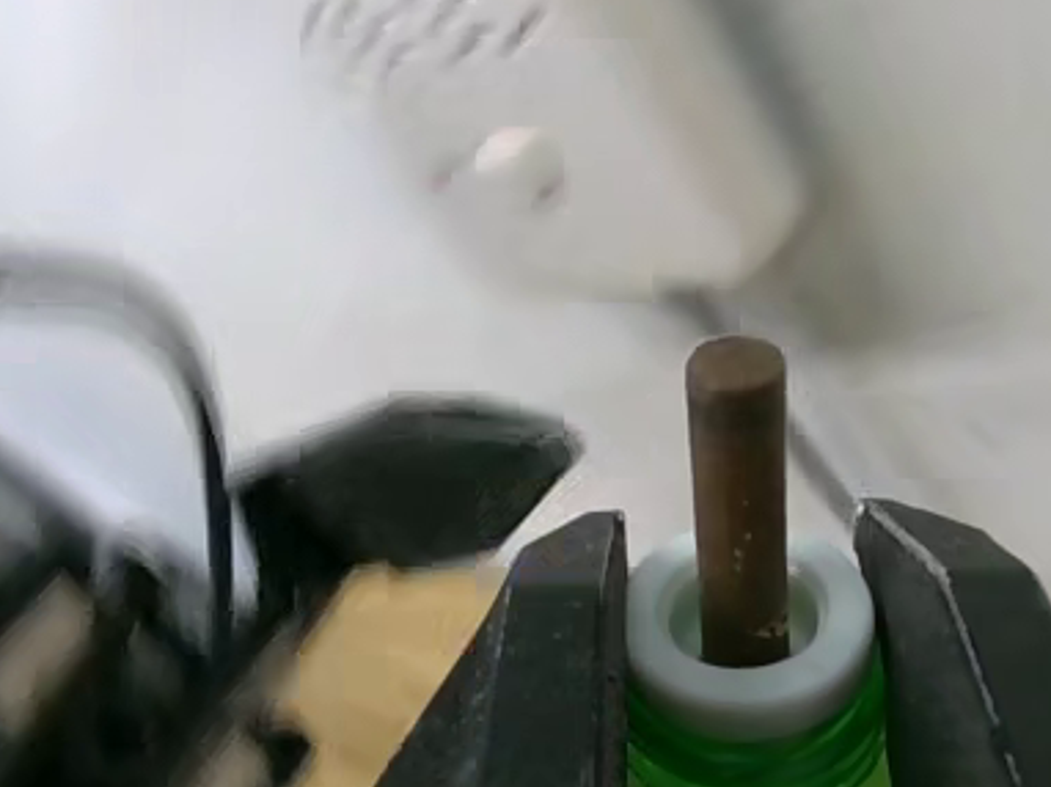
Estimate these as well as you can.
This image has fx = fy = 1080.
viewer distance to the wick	0.081 m
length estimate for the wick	0.026 m
